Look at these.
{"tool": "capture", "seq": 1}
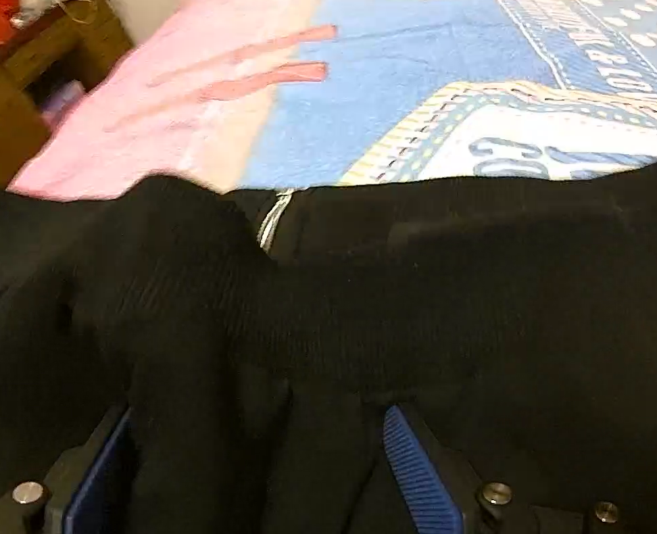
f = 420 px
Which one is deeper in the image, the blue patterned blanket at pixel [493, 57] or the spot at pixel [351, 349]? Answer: blue patterned blanket at pixel [493, 57]
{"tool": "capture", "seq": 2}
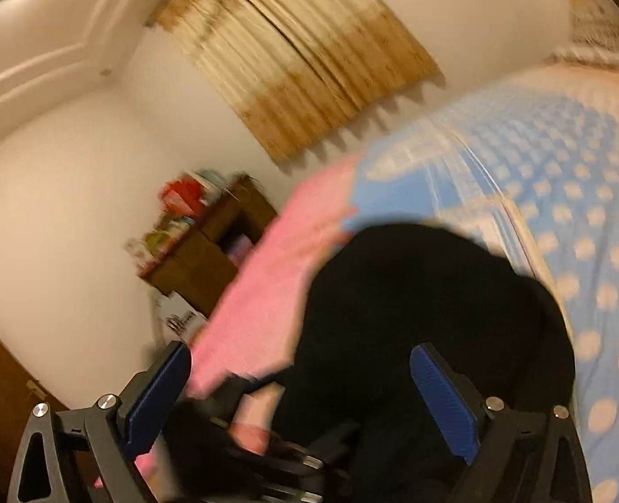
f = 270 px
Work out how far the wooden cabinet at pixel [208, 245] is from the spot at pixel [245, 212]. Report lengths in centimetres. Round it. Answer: 51
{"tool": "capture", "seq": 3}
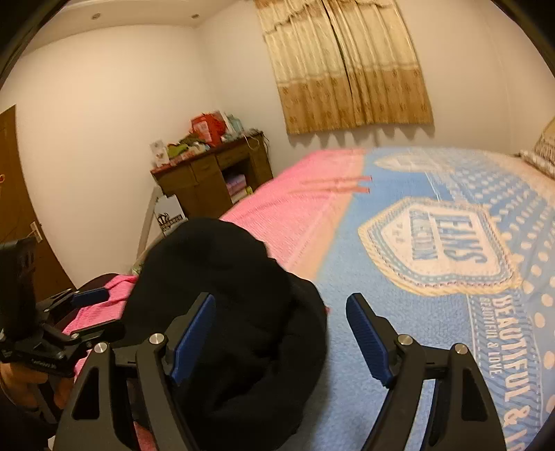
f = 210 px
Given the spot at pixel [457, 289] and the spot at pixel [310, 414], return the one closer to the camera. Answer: spot at pixel [310, 414]
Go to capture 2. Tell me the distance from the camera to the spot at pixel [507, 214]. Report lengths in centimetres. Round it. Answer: 36
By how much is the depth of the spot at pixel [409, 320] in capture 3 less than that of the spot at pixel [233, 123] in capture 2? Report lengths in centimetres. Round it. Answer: 181
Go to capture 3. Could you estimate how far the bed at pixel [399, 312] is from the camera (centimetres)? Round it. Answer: 26
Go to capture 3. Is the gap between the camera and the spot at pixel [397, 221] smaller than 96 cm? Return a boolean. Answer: true
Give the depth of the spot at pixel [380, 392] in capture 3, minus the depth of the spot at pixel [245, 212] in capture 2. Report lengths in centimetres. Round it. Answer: -205
